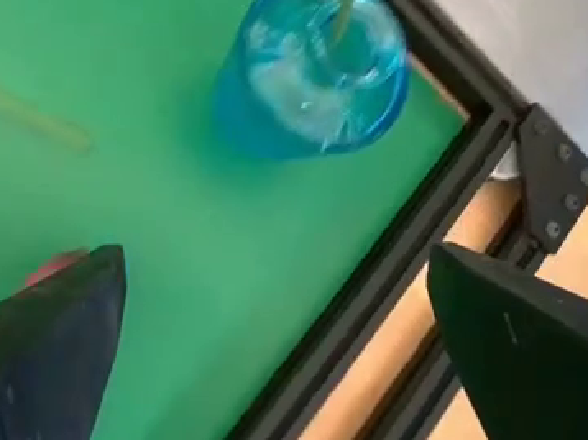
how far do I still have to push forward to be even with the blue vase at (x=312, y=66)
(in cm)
Roughly 10.7 cm.
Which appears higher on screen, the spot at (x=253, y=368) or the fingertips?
In the image, the fingertips appear higher than the spot at (x=253, y=368).
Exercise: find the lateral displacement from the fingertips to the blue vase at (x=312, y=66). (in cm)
Estimate: 2.4 cm to the right.
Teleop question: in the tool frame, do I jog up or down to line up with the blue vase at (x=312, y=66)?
You'd move up.
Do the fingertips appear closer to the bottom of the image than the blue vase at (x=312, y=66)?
Yes.
